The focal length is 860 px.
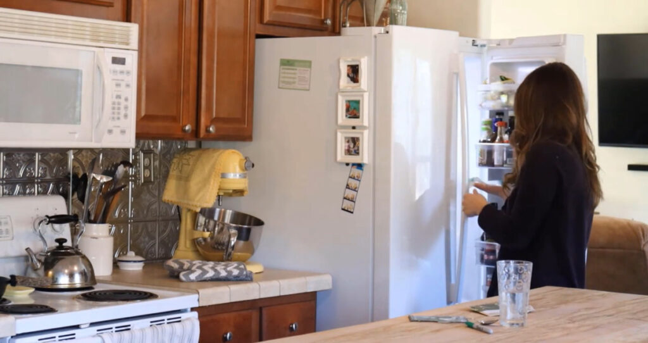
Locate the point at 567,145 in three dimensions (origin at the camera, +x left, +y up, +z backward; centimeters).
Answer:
(-78, 8, -274)

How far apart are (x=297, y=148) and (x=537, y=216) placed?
45.8 inches

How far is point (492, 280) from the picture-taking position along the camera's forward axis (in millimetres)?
2961

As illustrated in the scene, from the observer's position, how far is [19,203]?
3027 millimetres

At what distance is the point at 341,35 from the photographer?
352 centimetres

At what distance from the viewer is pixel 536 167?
2686 mm

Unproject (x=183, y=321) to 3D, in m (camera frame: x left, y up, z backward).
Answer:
(0.46, -0.49, -2.83)

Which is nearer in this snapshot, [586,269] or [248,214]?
[248,214]

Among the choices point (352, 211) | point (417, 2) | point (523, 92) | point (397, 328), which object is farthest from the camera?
point (417, 2)

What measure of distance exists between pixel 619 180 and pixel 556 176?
415 centimetres

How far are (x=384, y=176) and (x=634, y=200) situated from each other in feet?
12.4

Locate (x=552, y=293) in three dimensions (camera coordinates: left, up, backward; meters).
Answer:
(-0.62, -0.33, -2.34)

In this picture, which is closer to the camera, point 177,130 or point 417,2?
point 177,130

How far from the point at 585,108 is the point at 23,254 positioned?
77.8 inches

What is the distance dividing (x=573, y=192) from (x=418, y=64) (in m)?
0.95

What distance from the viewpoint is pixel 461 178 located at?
3.52 metres

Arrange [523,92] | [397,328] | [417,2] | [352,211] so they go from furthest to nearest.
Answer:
[417,2]
[352,211]
[523,92]
[397,328]

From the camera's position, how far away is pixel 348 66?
3389mm

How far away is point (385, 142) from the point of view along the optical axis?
3.33m

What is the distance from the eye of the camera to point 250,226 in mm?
3410

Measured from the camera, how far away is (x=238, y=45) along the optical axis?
3.49 m

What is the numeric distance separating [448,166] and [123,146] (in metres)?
1.32
